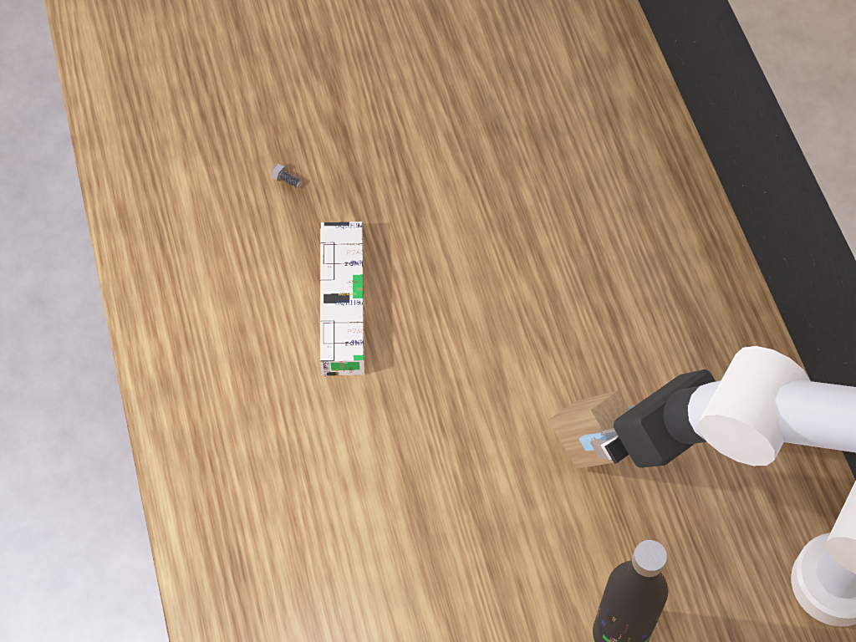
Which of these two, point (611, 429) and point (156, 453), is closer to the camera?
point (611, 429)

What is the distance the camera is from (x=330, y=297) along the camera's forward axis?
68.10 inches

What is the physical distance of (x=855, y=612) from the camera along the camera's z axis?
1548mm

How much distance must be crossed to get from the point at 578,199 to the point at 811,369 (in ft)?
1.165

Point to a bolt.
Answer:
(285, 176)

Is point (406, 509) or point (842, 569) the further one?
point (406, 509)

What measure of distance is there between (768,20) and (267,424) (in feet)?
4.995

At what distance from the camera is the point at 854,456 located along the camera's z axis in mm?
1646

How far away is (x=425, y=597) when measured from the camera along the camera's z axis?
1589 millimetres

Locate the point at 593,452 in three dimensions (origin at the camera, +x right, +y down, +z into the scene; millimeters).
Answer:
(179, 143, 1605)

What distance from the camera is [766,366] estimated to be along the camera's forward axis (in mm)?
1304

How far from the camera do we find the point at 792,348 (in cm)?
174.2

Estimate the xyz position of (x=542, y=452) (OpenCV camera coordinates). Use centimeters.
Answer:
(12.9, 14.9, 167.4)

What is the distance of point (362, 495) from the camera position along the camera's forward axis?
164.7cm

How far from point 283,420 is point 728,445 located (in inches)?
22.40

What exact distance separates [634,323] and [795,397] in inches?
19.02

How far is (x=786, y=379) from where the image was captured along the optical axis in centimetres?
130.1

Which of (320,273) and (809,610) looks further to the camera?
(320,273)
